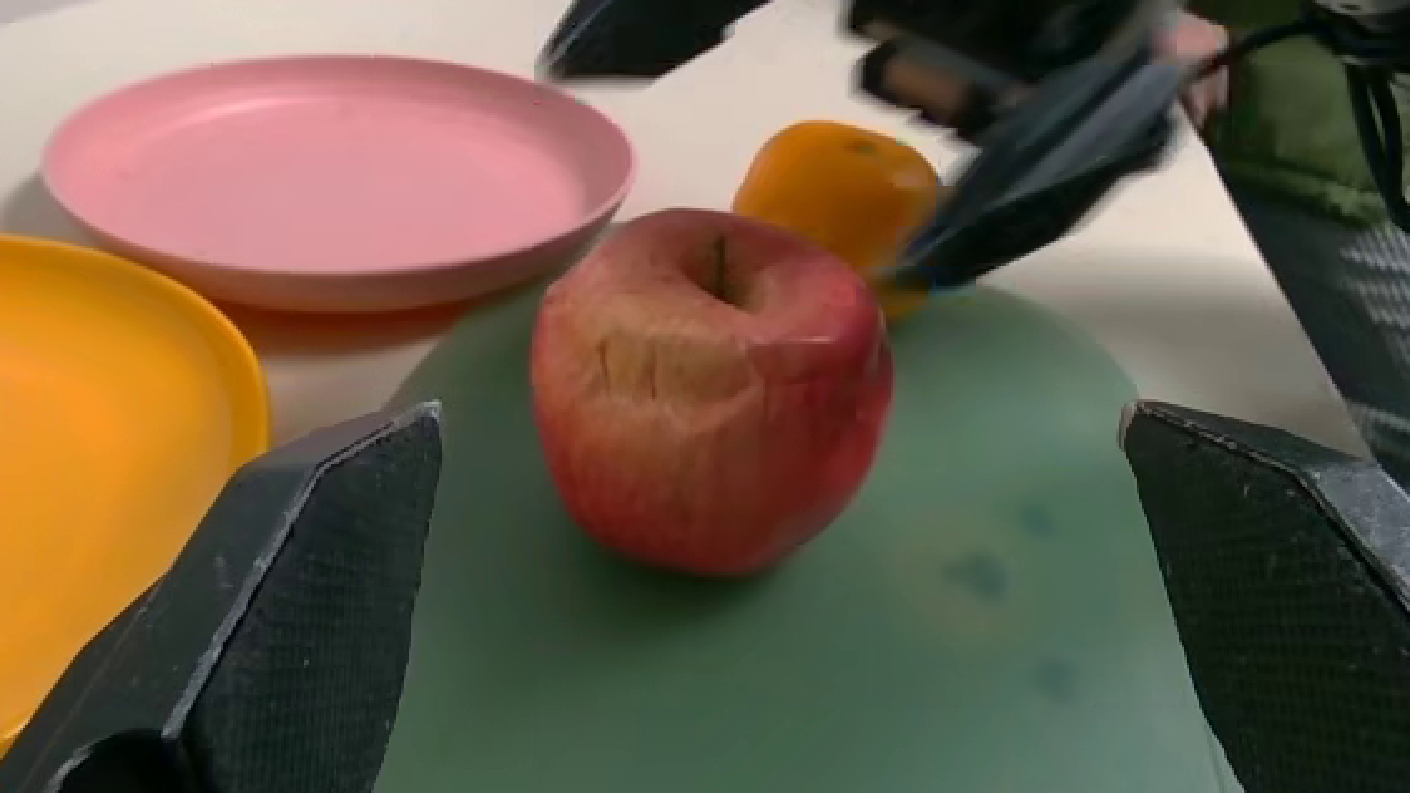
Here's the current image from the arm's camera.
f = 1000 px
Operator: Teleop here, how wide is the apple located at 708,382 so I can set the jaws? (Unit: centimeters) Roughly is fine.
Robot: 7 centimeters
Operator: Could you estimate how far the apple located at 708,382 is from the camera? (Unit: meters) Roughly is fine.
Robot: 0.18 meters
